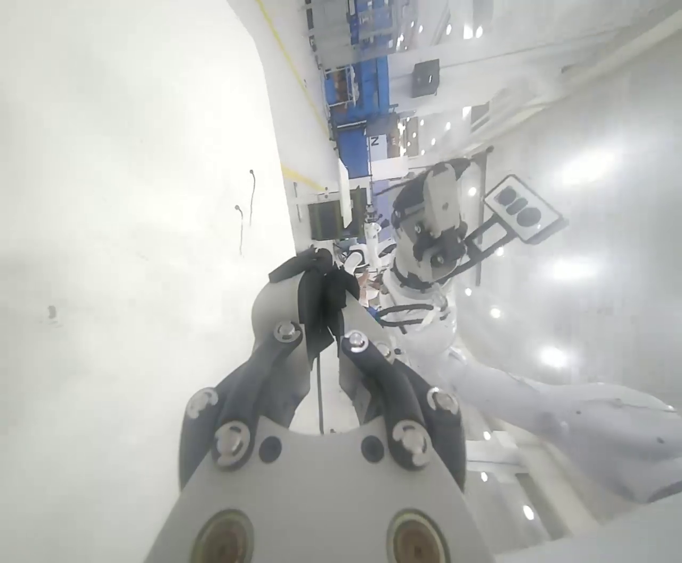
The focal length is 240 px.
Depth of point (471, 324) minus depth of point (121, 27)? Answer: The additional distance from the camera to point (471, 324), beyond point (121, 27), is 5.52 m.
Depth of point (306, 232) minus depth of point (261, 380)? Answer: The additional distance from the camera to point (306, 232), beyond point (261, 380), is 3.27 m.
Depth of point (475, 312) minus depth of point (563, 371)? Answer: The additional distance from the camera to point (475, 312), beyond point (563, 371), is 1.73 m.
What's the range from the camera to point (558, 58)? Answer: The range from the camera to point (558, 58) is 4.36 m.
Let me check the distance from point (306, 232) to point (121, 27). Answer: The Euclidean distance from point (306, 232) to point (121, 27) measures 3.16 m.
